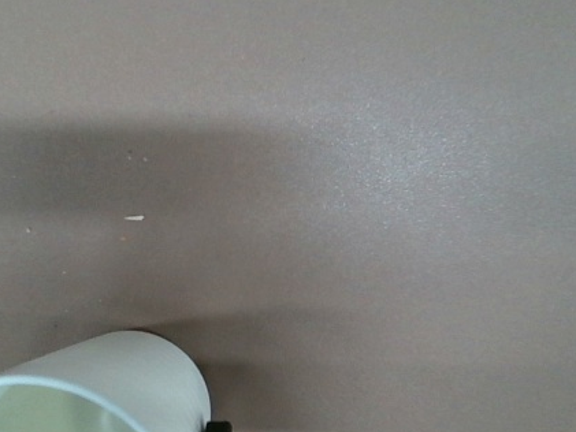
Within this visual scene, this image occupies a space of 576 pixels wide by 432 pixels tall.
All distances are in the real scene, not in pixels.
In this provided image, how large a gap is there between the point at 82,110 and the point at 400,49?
0.108 m

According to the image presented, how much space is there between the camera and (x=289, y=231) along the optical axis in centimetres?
18.6

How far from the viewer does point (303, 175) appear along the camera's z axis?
18.5cm

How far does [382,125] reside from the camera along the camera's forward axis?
0.608 feet

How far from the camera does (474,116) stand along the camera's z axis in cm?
18.7

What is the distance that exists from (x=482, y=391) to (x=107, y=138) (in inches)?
6.37

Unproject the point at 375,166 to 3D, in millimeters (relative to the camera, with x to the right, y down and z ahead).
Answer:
(29, -17, 186)

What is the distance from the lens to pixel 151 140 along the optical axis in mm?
180

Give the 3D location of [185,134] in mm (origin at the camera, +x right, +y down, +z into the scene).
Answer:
(-35, -28, 181)

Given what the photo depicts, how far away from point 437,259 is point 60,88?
0.143 metres

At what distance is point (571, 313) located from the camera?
0.642 ft

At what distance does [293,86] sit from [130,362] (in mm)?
104

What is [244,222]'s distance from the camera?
185mm

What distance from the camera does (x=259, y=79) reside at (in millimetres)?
181

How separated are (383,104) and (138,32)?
0.280 ft

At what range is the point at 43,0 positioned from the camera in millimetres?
174

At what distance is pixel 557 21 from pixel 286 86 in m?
0.091

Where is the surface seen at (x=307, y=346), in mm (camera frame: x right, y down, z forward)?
(7, 47, 190)
